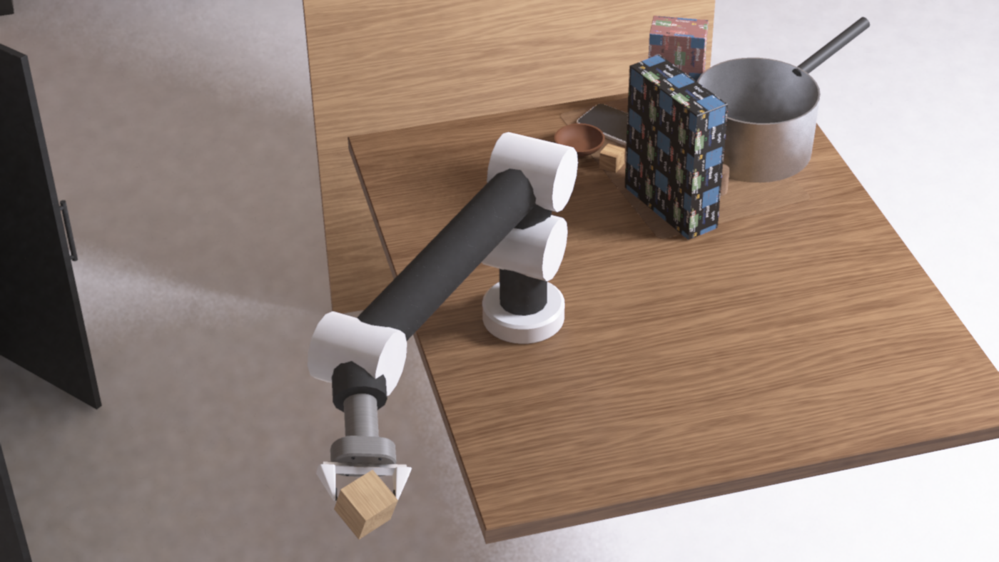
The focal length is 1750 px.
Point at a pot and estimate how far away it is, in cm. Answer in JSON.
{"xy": [771, 103], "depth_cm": 294.5}
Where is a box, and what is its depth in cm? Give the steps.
Pixel: (675, 145)
Edges: (672, 227), (679, 69)
Apparent size = √((679 − 672)² + (227 − 69)²) = 158 px
True size ≈ 25.0 cm
Distance = focal length × true size / apparent size = 1750 × 25.0 / 158 = 276.9 cm
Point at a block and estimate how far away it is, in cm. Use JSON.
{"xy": [611, 157], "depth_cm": 283.6}
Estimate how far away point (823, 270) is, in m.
2.647
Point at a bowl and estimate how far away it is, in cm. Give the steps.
Pixel: (580, 138)
Edges: (562, 127), (599, 149)
Apparent size = √((599 − 562)² + (149 − 127)²) = 43 px
True size ≈ 7.3 cm
Distance = focal length × true size / apparent size = 1750 × 7.3 / 43 = 297.1 cm
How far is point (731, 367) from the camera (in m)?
2.479
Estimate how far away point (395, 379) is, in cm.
229.8
